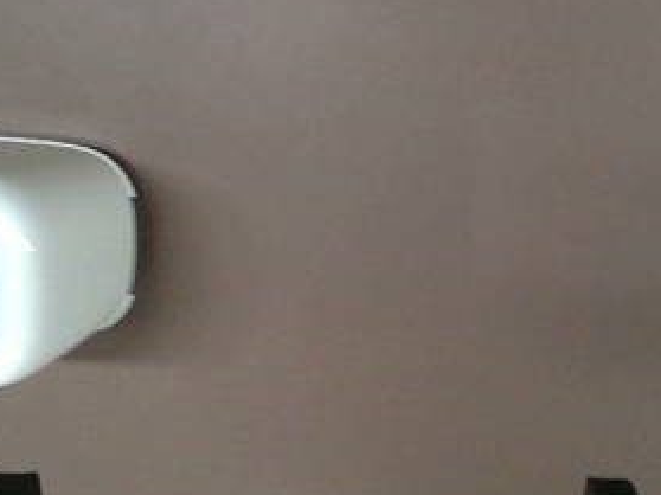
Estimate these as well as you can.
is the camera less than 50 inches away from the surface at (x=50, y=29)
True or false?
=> True.
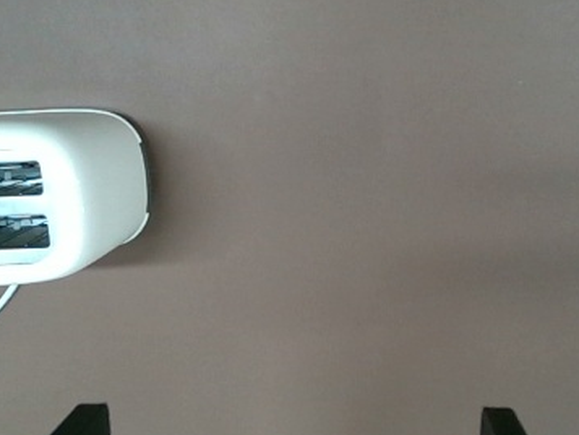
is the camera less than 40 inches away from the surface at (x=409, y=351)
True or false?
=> True.
